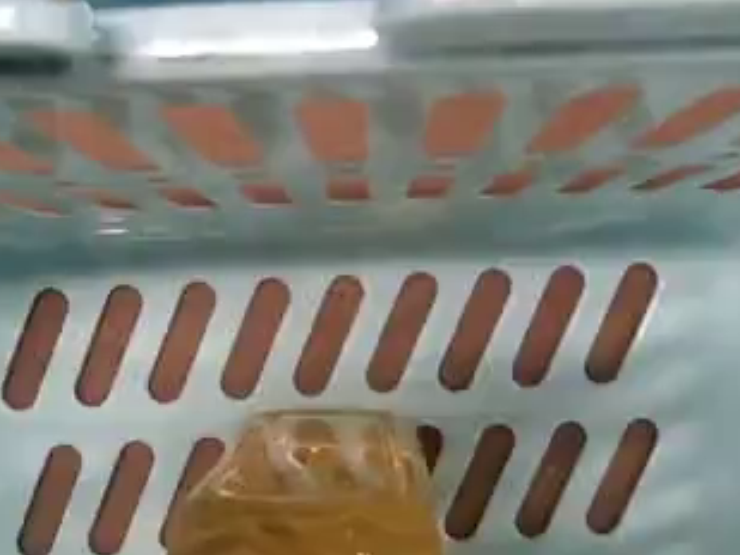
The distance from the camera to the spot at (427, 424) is 28 cm.
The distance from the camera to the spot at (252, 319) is 28 cm.
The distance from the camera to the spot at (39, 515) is 28 cm.
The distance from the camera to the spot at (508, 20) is 10 cm.
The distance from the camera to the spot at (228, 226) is 26 cm.
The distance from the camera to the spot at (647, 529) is 28 cm.
